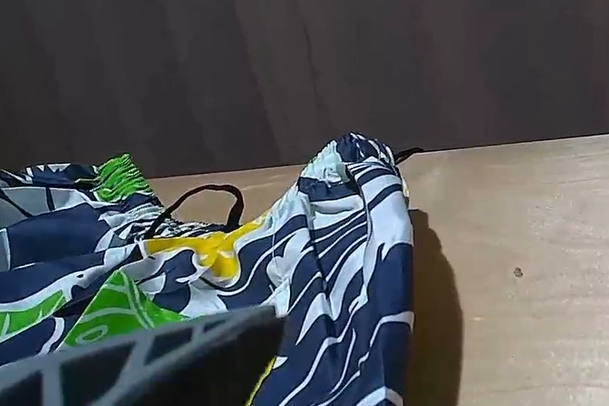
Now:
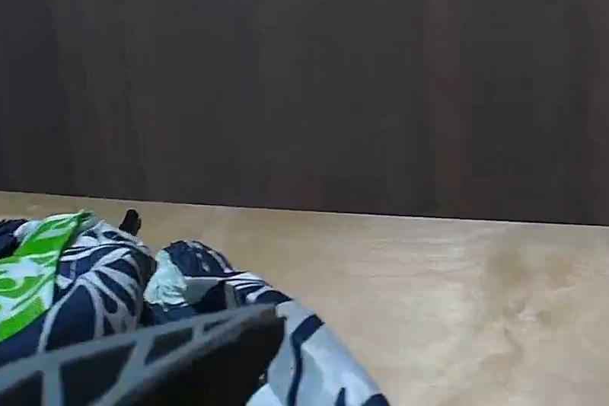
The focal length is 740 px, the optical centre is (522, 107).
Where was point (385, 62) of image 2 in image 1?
[550, 24]
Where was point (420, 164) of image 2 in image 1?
[596, 116]
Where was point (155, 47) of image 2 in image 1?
[341, 43]
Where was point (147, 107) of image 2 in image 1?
[341, 98]
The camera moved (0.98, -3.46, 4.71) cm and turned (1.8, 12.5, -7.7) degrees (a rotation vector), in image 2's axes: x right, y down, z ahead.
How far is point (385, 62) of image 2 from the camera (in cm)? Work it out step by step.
Same point in image 1: (550, 24)
Lens distortion: small
Without the rotation = (550, 24) rotated by (-1.8, -12.5, 7.7) degrees = (397, 40)
Parallax in y = 40 − 62 = -22 px
Pixels from centre = 40 − 107 = -67 px
Depth = (focal length × move down − pixels from centre × move ahead) / parallax = (740 × (-3.46) − (-67) × 4.71) / (-22) = (-2560.4 − (-315.57)) / (-22) = -2244.83 / (-22) = 102.0 cm
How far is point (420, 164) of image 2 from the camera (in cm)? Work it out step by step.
Same point in image 1: (596, 116)
Lens distortion: small
Without the rotation = (596, 116) rotated by (-1.8, -12.5, 7.7) degrees = (431, 138)
Parallax in y = 138 − 164 = -26 px
Pixels from centre = 138 − 107 = 31 px
Depth = (focal length × move down − pixels from centre × move ahead) / parallax = (740 × (-3.46) − 31 × 4.71) / (-26) = (-2560.4 − 146.01) / (-26) = -2706.41 / (-26) = 104.1 cm
